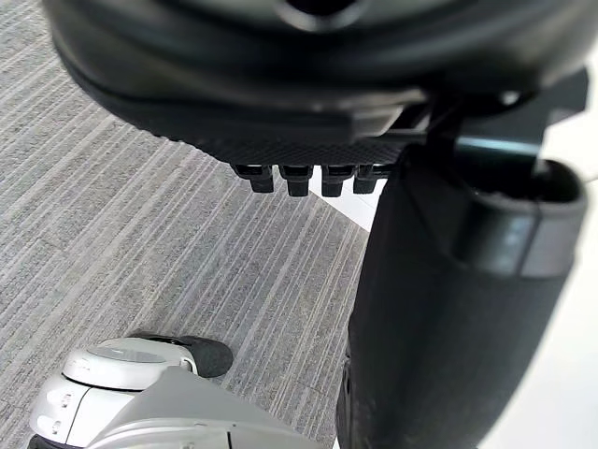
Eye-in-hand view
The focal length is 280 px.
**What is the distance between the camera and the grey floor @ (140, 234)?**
around 0.558 meters

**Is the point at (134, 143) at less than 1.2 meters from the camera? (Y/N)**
Y

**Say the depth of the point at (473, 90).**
around 0.046 meters

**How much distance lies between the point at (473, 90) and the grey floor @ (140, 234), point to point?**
around 0.631 meters

